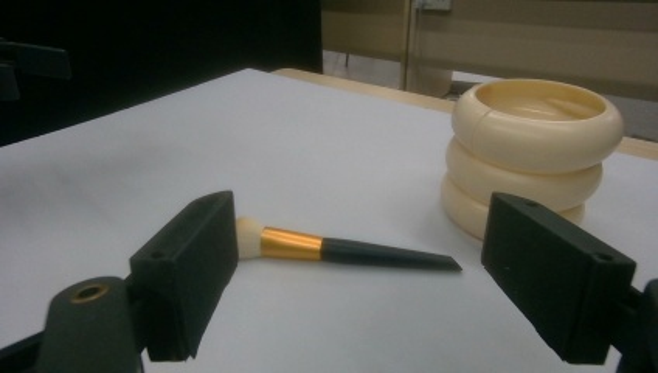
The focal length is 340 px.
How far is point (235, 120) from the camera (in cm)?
47.3
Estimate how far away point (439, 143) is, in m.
0.388
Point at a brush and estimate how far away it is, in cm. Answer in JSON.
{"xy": [264, 241], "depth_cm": 25.0}
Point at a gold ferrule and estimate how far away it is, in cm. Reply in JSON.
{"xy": [284, 244], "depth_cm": 24.8}
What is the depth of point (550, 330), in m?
0.076
